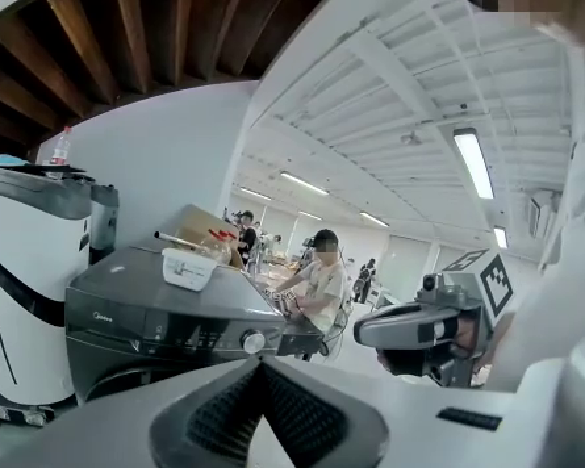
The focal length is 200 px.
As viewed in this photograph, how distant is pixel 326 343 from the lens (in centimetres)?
158.2

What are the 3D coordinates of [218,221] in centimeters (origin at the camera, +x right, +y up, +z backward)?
(-69.2, 12.7, -179.1)

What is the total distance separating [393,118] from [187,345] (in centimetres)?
250.0

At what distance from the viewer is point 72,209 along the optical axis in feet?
1.351

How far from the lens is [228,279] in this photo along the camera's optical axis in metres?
0.772

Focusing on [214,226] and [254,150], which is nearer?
[214,226]

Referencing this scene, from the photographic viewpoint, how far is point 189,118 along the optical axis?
4.927 feet

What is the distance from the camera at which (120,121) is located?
3.791ft

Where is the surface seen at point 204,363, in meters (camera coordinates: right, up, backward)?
(-0.218, -0.335, -0.412)

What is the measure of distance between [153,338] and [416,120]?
95.91 inches

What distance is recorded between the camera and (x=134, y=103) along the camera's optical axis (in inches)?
46.88

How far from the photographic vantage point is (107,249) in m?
1.007

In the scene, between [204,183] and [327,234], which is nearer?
[327,234]

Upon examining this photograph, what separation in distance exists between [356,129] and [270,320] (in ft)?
8.280

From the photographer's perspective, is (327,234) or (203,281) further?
(327,234)

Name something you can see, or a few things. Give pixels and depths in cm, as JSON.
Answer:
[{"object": "white tub", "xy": [189, 267], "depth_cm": 52.1}]

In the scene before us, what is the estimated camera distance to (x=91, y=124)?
101.4 cm

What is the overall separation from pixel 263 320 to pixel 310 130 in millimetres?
2779
